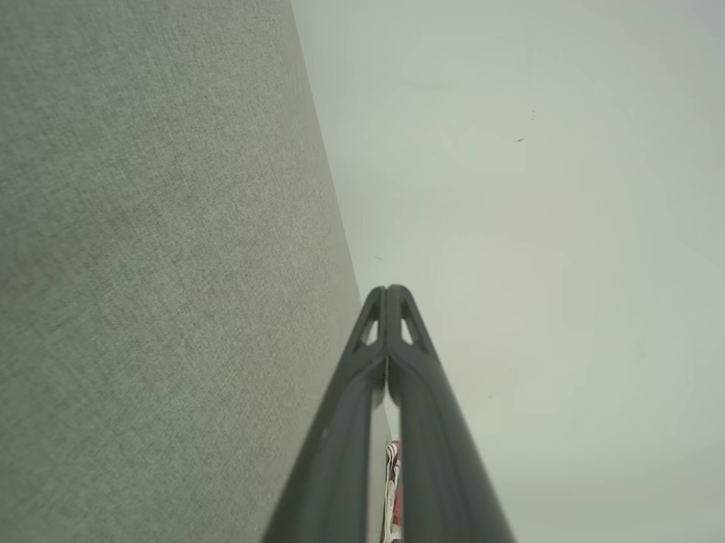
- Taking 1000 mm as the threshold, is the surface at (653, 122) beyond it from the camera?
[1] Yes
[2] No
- 2
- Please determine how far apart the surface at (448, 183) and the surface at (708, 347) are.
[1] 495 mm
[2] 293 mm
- 1
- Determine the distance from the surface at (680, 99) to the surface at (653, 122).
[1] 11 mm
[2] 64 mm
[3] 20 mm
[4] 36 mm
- 4
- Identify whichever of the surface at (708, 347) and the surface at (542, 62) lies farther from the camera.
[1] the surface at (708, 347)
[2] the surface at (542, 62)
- 1
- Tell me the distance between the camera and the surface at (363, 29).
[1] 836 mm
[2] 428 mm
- 2
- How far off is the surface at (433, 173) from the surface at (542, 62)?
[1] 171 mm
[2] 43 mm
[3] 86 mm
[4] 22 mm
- 1
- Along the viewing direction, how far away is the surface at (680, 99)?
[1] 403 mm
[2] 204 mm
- 1
